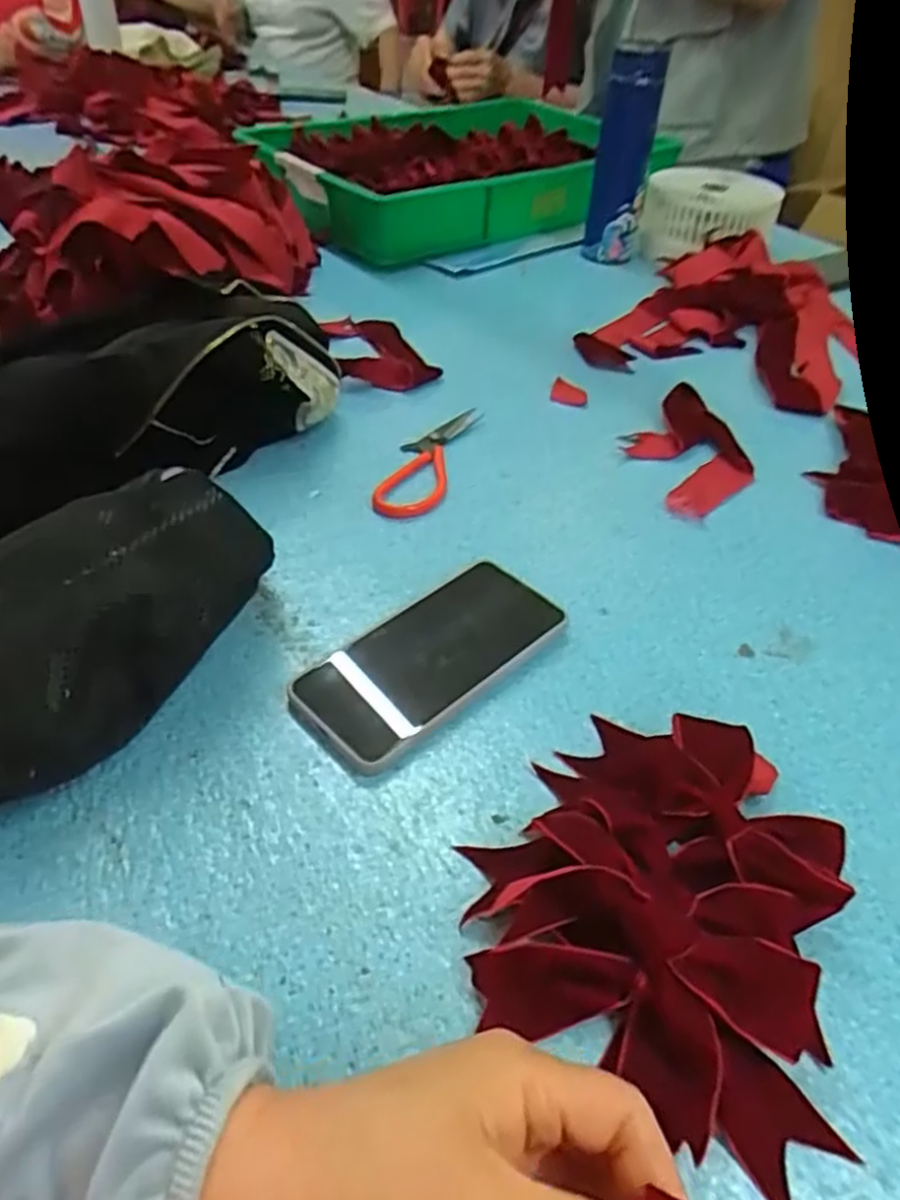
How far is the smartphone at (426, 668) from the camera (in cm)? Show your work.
Edges: (323, 739), (521, 580)
True span across the view ≈ 15.0 cm
Span in pixels = √((521 - 323)² + (739 - 580)²) = 254 px
Focal length ≈ 760 px
Depth = focal length × true span / span in pixels = 760 × 15.0 / 254 = 44.9 cm
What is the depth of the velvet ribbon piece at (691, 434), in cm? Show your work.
Edges: (667, 394), (742, 490)
True span across the view ≈ 10.1 cm
Span in pixels = √((742 - 667)² + (490 - 394)²) = 122 px
Depth = focal length × true span / span in pixels = 760 × 10.1 / 122 = 62.9 cm
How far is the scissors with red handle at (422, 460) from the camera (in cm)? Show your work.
Edges: (468, 409), (396, 520)
True span across the view ≈ 10.5 cm
Span in pixels = √((468 - 396)² + (520 - 409)²) = 132 px
Depth = focal length × true span / span in pixels = 760 × 10.5 / 132 = 60.5 cm
